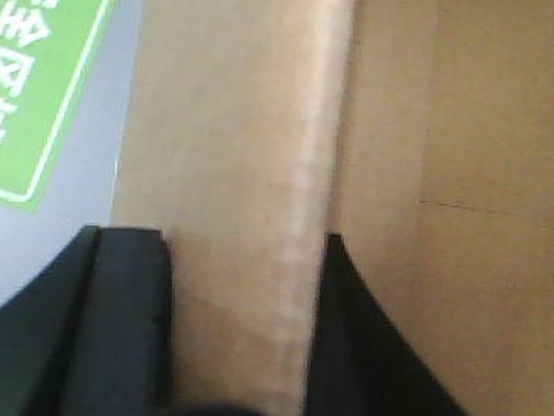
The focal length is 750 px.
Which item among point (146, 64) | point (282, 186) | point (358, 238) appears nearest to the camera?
point (282, 186)

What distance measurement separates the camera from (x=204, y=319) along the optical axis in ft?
0.313

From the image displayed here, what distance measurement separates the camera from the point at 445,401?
8.4 centimetres

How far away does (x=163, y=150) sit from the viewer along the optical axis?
0.136m

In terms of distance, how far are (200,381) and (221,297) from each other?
0.010 m

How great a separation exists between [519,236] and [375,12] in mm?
121

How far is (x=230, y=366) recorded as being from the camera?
8.9 cm

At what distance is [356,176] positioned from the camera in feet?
1.121

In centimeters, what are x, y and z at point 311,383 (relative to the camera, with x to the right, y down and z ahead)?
(0.3, 1.8, 8.2)

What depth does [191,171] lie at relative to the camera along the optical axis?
4.49 inches

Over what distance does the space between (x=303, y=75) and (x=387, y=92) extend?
0.267 meters

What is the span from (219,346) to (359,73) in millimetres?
269

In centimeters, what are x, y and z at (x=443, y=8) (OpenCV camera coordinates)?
(7.8, -9.3, 35.5)

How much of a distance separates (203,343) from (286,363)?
15 mm

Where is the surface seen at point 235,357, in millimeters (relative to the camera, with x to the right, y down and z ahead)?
(-5, 17, 88)

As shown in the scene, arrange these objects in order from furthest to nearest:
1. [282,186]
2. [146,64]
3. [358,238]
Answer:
1. [358,238]
2. [146,64]
3. [282,186]

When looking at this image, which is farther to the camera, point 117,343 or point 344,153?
point 344,153

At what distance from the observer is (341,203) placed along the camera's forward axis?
0.338 metres

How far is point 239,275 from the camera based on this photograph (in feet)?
0.299

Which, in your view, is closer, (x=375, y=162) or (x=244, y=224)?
(x=244, y=224)

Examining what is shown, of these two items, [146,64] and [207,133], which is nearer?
[207,133]

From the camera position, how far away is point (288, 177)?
0.087 metres

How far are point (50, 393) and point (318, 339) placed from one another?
0.030 meters
